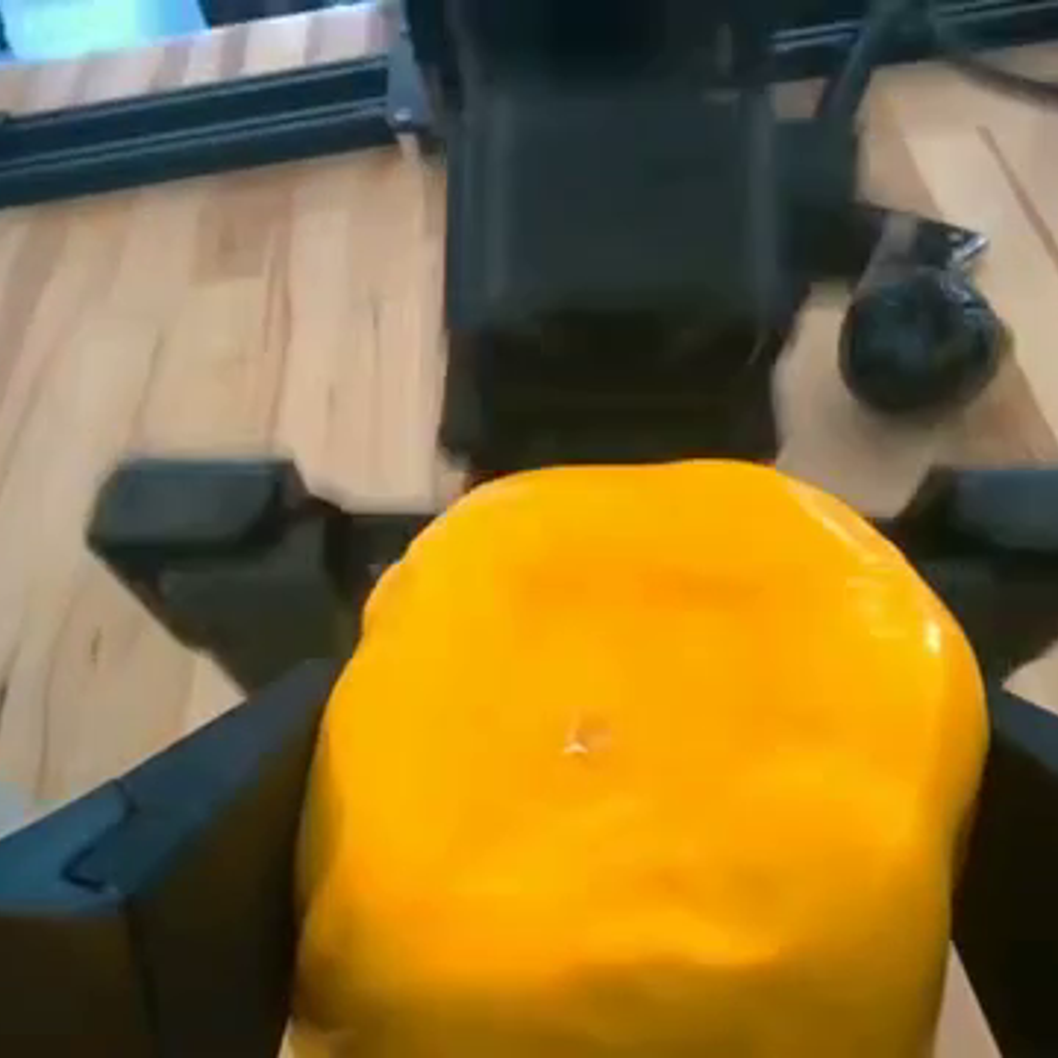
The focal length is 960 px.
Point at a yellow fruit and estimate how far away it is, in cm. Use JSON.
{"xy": [648, 765], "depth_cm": 7.7}
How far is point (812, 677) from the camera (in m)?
0.08
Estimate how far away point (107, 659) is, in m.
0.38
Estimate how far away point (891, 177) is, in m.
0.49
